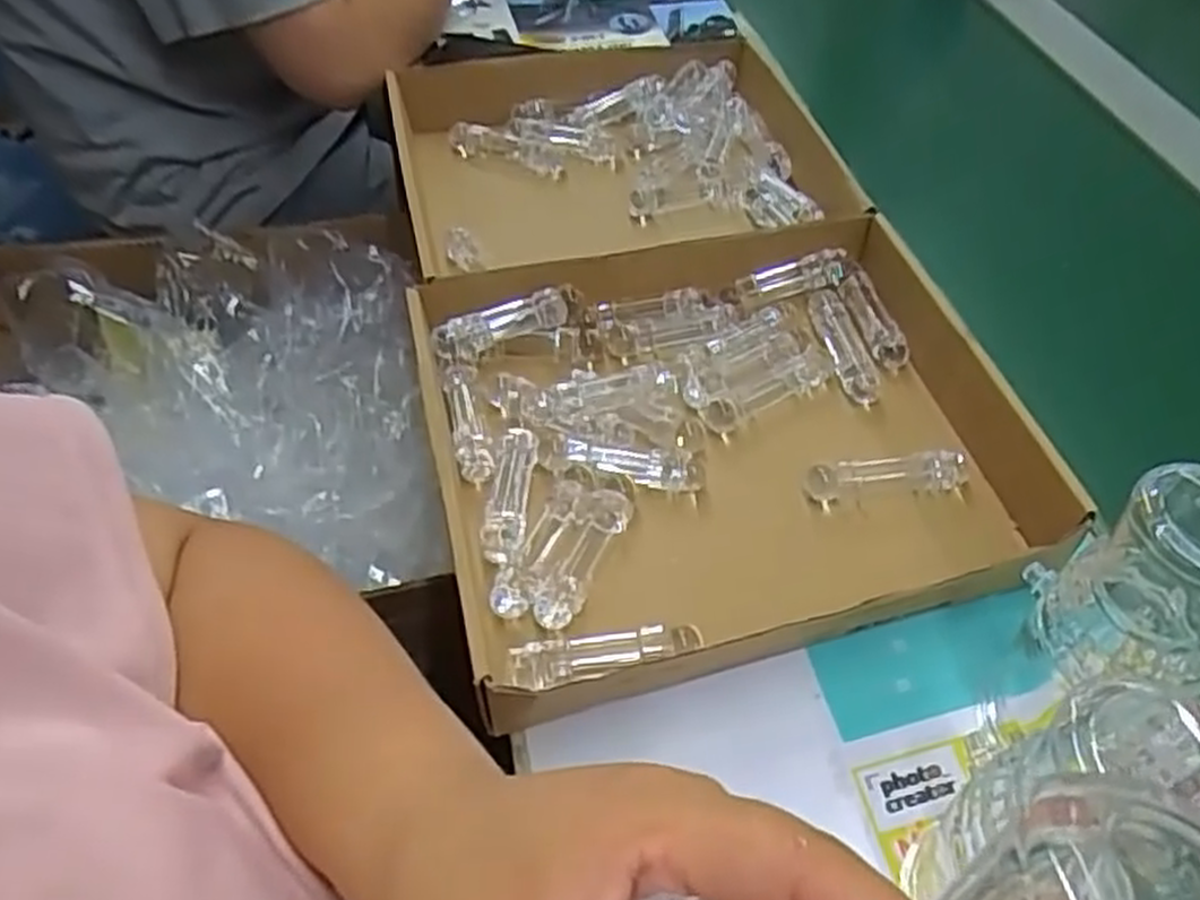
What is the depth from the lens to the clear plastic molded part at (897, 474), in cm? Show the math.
Opposite edges: (804, 485), (968, 468)
Actual size parallel to the image plane ~ 9.5 cm
Apparent size = sqrt((968 - 804)**2 + (485 - 468)**2) = 165 px
Focal length ~ 900 px
Depth = focal length * actual size / apparent size = 900 * 9.5 / 165 = 51.8 cm
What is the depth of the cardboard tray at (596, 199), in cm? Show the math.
Opposite edges: (403, 181), (817, 125)
Actual size parallel to the image plane ~ 32.6 cm
Apparent size = sqrt((817 - 403)**2 + (181 - 125)**2) = 418 px
Depth = focal length * actual size / apparent size = 900 * 32.6 / 418 = 70.2 cm
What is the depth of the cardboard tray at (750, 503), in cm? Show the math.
Opposite edges: (463, 620), (1088, 503)
Actual size parallel to the image plane ~ 37.6 cm
Apparent size = sqrt((1088 - 463)**2 + (620 - 503)**2) = 636 px
Depth = focal length * actual size / apparent size = 900 * 37.6 / 636 = 53.2 cm
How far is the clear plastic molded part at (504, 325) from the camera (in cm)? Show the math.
Opposite edges: (434, 349), (577, 302)
Actual size parallel to the image plane ~ 9.2 cm
Apparent size = sqrt((577 - 434)**2 + (349 - 302)**2) = 151 px
Depth = focal length * actual size / apparent size = 900 * 9.2 / 151 = 54.8 cm
